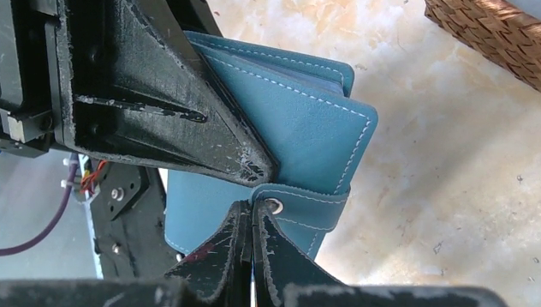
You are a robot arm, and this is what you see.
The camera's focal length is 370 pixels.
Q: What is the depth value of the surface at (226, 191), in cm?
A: Maybe 16.0 cm.
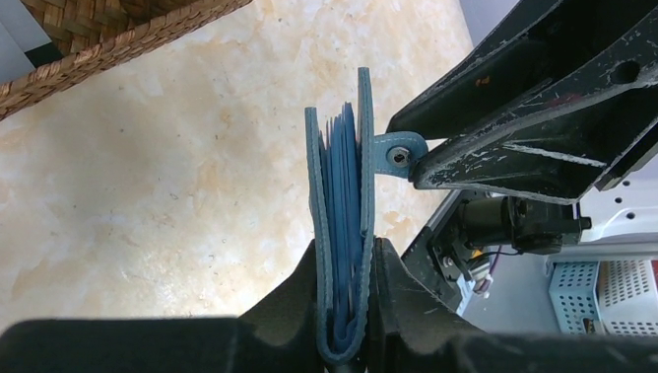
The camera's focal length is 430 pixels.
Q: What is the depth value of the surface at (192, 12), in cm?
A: Maybe 21.6 cm.
